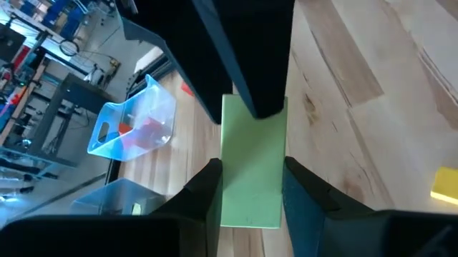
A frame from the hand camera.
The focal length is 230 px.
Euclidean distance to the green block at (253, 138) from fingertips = 1.8 cm
